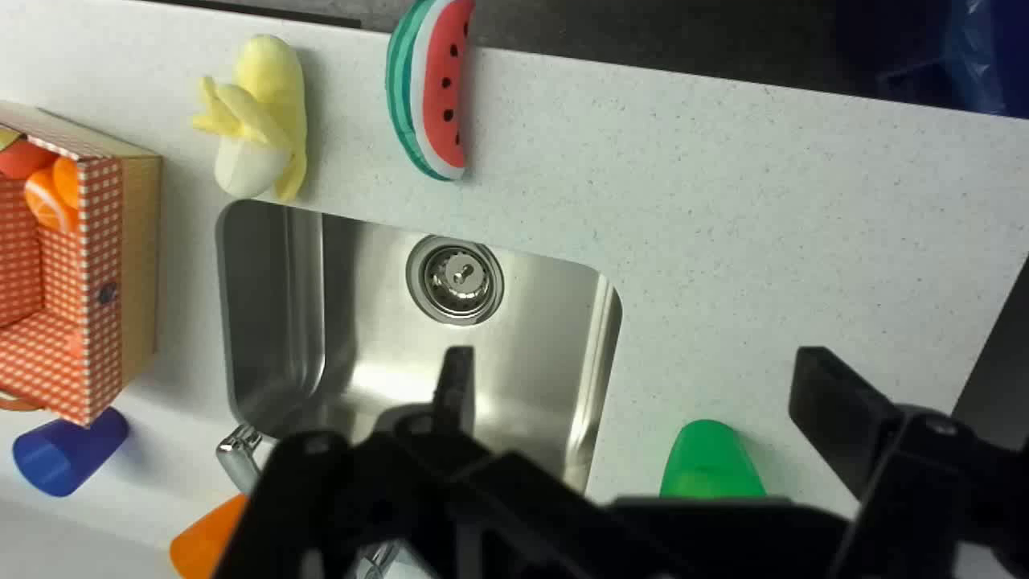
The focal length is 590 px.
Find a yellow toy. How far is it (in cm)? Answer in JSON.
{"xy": [255, 113], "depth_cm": 42.0}
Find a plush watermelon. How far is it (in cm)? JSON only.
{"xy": [430, 37], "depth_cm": 39.4}
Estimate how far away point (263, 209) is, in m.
0.597
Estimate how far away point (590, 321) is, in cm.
63.6
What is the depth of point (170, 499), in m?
0.706
